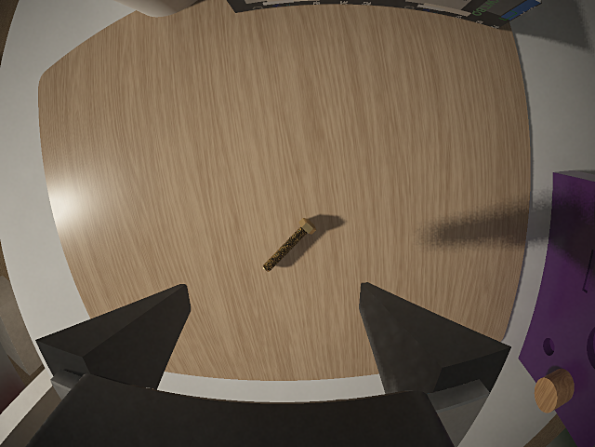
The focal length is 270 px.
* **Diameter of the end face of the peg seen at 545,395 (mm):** 32 mm
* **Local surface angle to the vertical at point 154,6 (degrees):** 5 degrees
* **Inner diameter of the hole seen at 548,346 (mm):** 17 mm
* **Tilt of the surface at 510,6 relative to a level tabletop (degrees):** 90 degrees
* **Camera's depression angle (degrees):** 73 degrees
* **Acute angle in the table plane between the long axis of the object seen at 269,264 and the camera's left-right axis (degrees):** 48 degrees
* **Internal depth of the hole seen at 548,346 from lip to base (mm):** 10 mm
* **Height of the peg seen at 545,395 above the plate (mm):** 21 mm
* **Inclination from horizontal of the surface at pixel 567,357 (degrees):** 90 degrees
